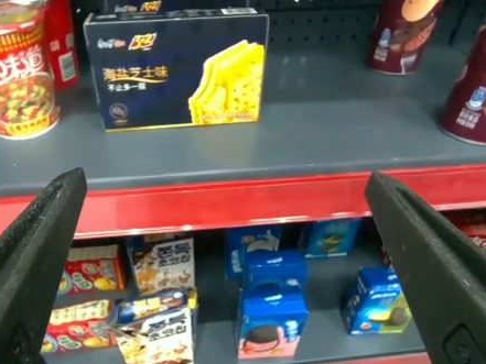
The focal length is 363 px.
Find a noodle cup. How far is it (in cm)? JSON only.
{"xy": [4, 61], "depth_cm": 30.0}
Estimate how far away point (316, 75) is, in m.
0.468
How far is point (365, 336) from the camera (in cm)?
64.5
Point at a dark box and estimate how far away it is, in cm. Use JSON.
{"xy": [174, 66], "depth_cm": 32.6}
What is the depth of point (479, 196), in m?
0.346
